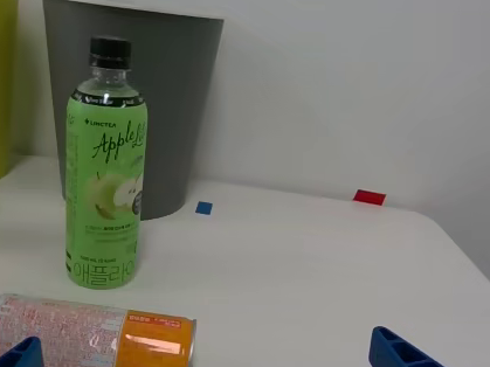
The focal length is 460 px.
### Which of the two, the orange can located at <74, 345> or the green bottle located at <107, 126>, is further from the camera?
the green bottle

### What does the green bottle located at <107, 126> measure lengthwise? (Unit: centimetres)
20cm

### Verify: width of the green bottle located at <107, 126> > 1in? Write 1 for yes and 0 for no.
1

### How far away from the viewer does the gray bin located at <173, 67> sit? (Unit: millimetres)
462mm

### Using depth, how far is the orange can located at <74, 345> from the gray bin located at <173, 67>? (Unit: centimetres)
30cm

